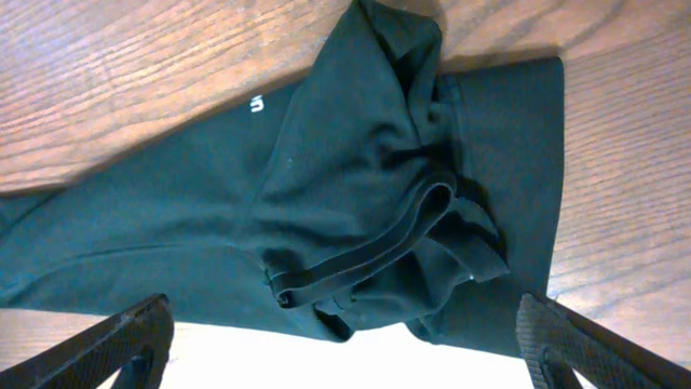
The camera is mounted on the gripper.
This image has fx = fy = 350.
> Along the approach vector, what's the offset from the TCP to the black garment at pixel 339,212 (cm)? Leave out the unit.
14.9
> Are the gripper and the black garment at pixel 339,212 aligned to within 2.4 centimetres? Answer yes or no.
no
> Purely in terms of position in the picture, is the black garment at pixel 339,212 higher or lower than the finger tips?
higher
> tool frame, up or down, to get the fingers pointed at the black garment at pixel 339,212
down
